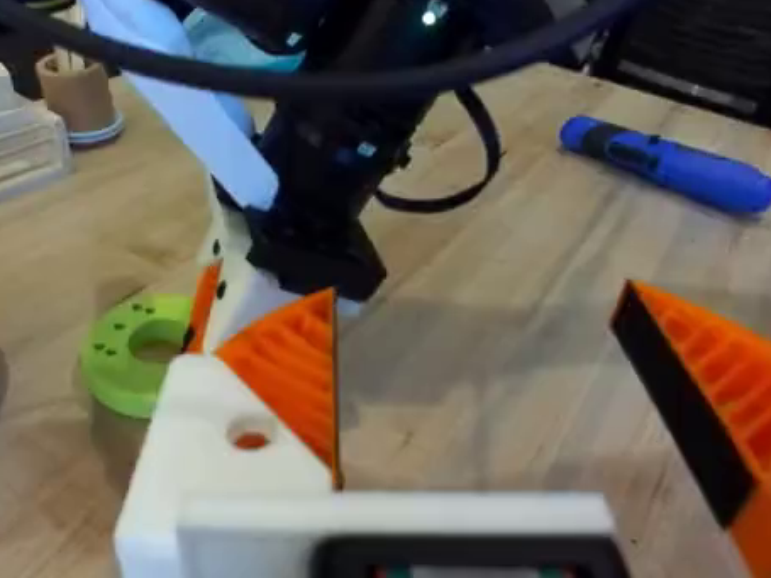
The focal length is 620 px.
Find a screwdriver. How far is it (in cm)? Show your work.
Location: (717, 180)
Opposite edges: (675, 191), (690, 147)
Span in the image = √((690 - 675)² + (191 - 147)²) = 46 px
Real span ≈ 4.3 cm
Distance from the camera = focal length × real span / span in the image = 620 × 4.3 / 46 = 58.0 cm
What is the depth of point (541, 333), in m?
0.432
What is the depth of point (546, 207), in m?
0.570
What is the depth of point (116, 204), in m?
0.510
